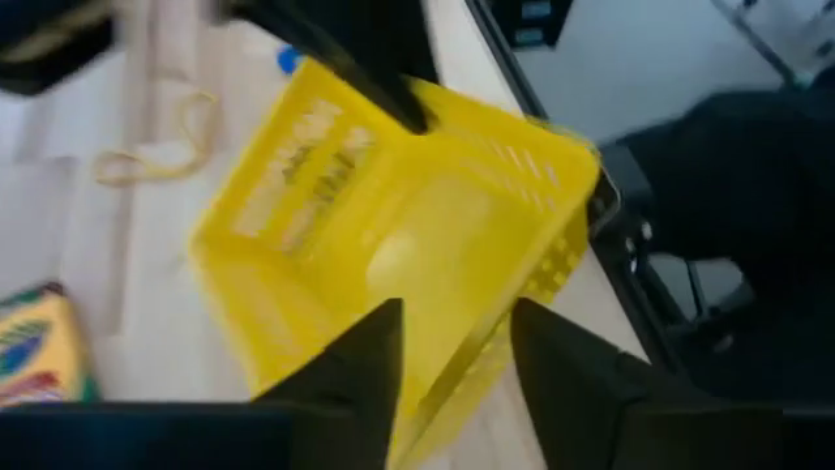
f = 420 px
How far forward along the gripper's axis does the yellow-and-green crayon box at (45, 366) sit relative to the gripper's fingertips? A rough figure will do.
approx. 0.10 m

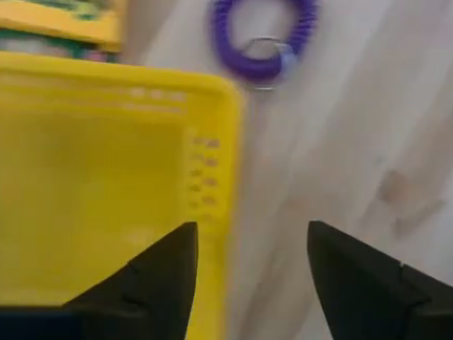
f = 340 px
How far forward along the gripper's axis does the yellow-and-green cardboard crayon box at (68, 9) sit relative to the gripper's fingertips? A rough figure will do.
approx. 0.06 m

